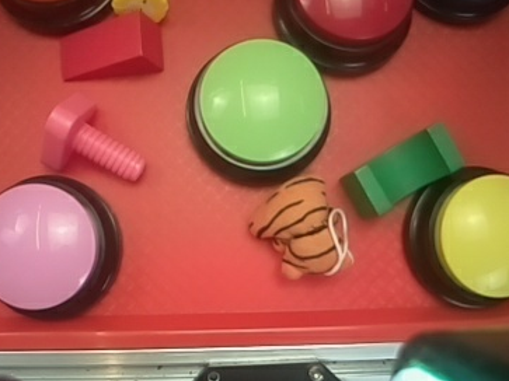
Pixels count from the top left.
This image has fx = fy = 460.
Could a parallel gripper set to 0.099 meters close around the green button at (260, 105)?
Yes.

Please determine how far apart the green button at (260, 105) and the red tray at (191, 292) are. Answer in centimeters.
11.7

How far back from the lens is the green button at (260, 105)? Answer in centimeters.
25.3

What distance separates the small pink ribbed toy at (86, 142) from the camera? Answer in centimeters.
26.2

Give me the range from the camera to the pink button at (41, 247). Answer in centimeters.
25.2

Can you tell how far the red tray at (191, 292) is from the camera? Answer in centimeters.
28.3

